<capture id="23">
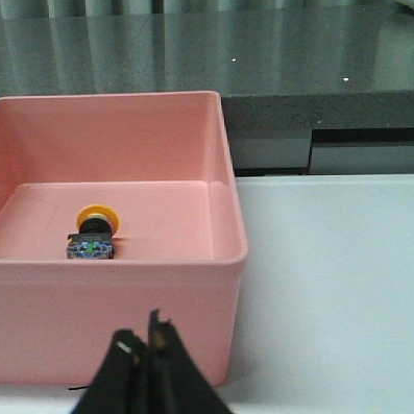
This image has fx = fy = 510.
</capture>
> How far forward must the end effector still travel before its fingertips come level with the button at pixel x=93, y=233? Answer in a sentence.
Depth-wise, along the approach, the button at pixel x=93, y=233 lies in front of the fingers by 12.0 inches.
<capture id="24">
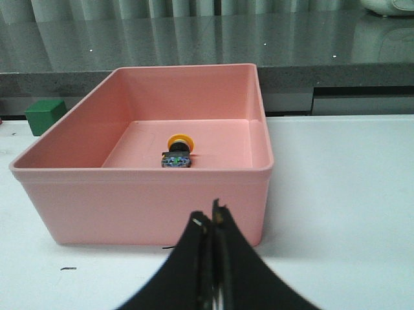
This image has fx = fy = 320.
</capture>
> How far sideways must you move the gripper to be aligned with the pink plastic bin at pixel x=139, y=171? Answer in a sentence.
Centering the tool tip on the pink plastic bin at pixel x=139, y=171 calls for a sideways translation of 2.4 inches left.
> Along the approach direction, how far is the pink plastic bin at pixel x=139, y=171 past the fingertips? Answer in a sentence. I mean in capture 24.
The forward distance from the fingertips along the approach axis to the pink plastic bin at pixel x=139, y=171 is 6.1 inches.
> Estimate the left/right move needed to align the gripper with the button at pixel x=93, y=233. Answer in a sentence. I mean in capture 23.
To line the gripper up with the button at pixel x=93, y=233, it needs to move 1.6 inches left.
